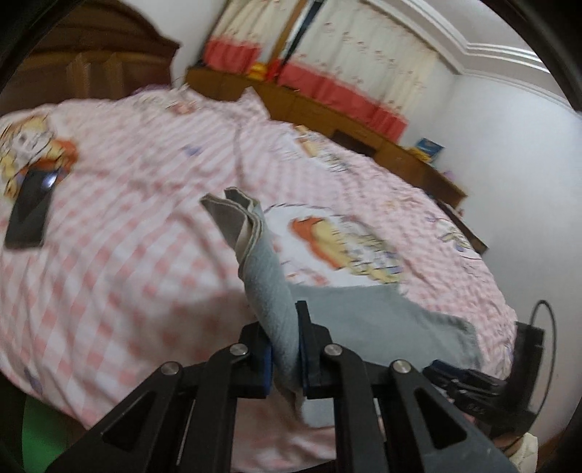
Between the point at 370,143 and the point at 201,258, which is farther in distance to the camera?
the point at 370,143

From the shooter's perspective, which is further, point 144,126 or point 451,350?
point 144,126

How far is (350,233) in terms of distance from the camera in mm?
515

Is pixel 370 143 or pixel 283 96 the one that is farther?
pixel 370 143

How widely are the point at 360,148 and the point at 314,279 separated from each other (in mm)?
2447

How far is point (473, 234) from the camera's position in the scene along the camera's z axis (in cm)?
138.1

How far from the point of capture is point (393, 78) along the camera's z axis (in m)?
1.939

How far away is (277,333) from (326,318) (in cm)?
19.4

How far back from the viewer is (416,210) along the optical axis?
0.833 m

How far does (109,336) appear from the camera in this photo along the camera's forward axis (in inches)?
6.36

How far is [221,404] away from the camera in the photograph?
0.053 metres

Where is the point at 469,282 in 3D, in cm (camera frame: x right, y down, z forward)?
(64.8, 11.5, 56.0)

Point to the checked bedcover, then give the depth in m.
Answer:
(127, 218), 0.259 m

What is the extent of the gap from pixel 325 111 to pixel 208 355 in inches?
96.21

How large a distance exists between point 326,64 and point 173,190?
263.4cm

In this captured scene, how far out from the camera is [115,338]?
0.165 meters

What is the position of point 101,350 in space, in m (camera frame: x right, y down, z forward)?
(-0.175, 0.099, 0.147)

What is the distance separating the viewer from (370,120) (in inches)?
92.18
